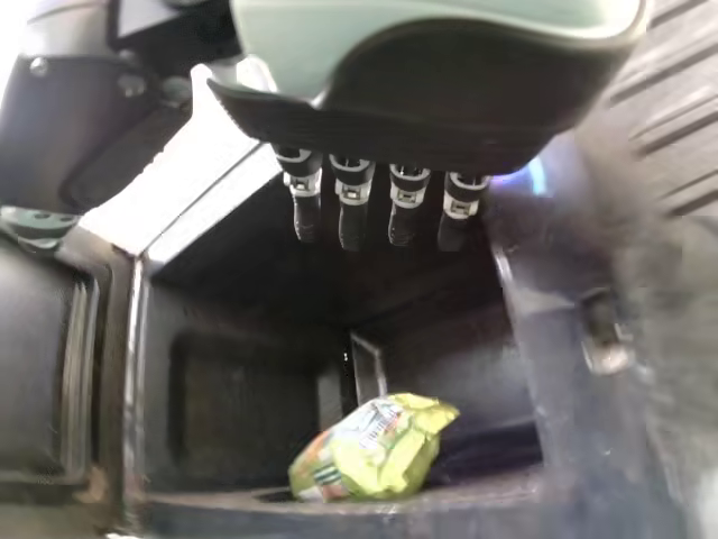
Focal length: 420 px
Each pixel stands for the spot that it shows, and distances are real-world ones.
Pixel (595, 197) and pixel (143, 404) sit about 0.372 meters from each other.
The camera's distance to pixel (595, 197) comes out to 0.119 meters.
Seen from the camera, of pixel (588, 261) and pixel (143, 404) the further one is pixel (143, 404).
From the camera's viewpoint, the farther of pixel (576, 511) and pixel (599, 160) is pixel (599, 160).
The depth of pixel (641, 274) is 0.104 meters.
